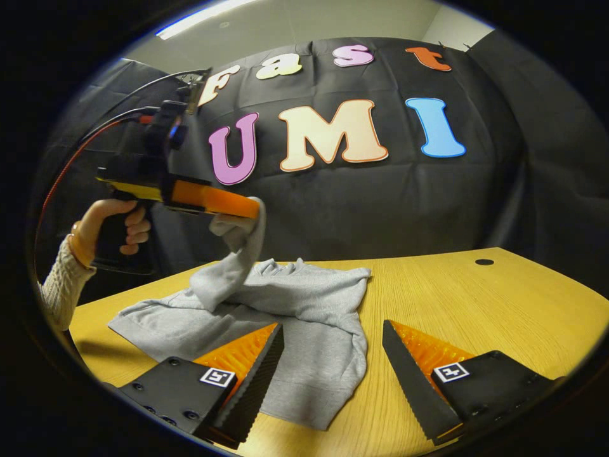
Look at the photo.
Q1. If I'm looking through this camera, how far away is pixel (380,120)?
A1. 57.0 cm

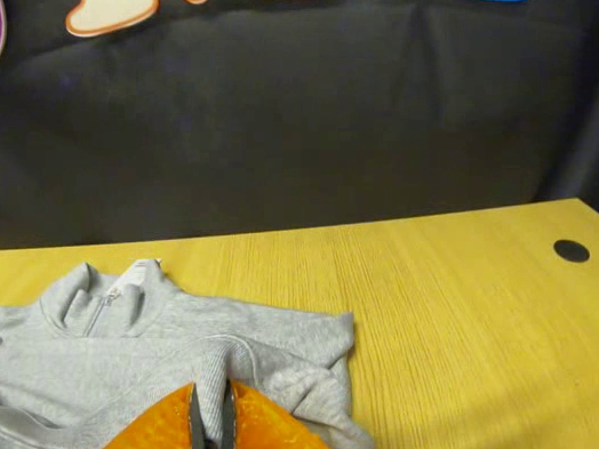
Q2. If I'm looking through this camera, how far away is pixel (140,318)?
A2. 33.3 cm

